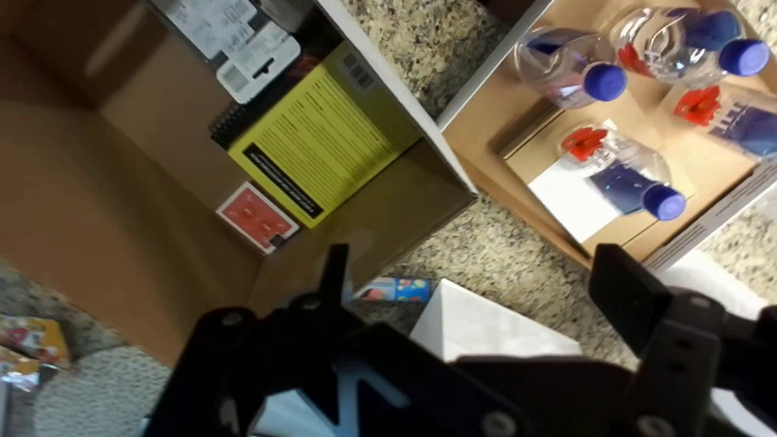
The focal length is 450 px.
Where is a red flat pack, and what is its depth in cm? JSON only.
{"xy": [257, 216], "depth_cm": 58.4}
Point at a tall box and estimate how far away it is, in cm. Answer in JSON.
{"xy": [121, 230], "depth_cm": 45.3}
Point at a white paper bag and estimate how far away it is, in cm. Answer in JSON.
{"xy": [498, 324], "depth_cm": 62.3}
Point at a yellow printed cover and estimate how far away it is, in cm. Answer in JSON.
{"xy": [328, 134], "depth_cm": 52.5}
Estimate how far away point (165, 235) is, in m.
0.50
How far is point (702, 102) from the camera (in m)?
0.53
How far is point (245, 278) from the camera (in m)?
0.57
